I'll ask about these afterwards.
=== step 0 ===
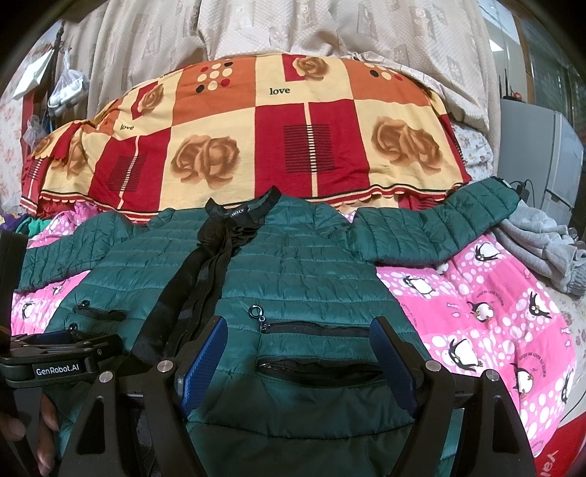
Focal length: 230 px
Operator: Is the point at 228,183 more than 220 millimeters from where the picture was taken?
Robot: Yes
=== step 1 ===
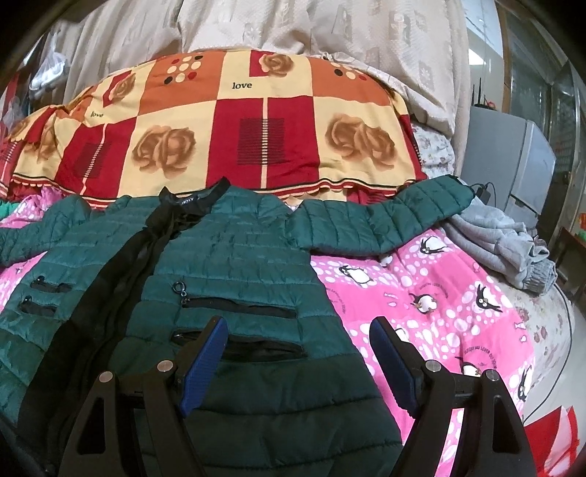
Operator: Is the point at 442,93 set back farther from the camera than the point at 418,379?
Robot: Yes
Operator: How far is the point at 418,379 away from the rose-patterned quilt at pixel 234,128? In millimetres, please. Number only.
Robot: 592
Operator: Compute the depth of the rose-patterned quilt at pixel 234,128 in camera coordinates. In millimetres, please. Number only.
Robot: 486
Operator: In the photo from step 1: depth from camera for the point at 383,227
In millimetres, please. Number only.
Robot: 396
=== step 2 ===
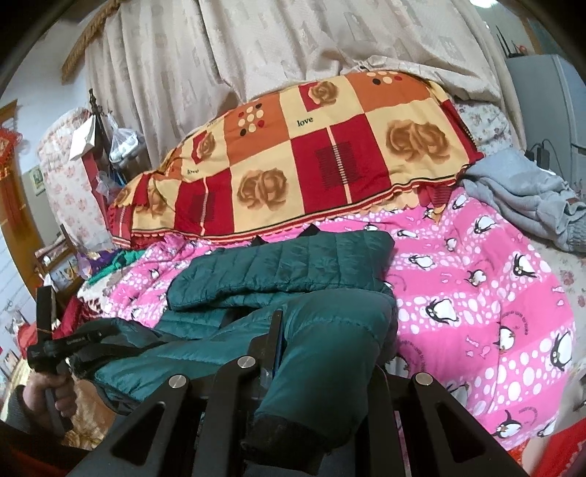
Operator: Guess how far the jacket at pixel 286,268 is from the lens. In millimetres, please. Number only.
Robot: 339
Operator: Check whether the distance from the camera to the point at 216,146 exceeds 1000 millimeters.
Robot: No
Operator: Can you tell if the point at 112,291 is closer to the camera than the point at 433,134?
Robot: No
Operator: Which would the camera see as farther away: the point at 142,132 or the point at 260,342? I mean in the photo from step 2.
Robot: point at 142,132
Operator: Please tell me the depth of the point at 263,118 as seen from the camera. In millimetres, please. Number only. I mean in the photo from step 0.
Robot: 494
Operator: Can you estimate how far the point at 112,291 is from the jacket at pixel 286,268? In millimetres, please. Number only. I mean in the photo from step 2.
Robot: 659
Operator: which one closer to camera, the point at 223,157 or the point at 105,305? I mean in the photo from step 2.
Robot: point at 105,305
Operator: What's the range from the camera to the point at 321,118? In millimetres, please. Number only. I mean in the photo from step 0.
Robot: 486
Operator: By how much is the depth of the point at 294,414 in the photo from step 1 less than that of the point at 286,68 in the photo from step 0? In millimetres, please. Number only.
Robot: 355
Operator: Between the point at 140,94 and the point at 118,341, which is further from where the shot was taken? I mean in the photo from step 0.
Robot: point at 140,94
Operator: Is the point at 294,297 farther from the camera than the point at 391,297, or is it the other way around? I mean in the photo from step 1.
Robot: point at 391,297
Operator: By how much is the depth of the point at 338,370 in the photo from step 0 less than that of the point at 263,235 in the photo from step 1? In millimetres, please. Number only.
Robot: 183
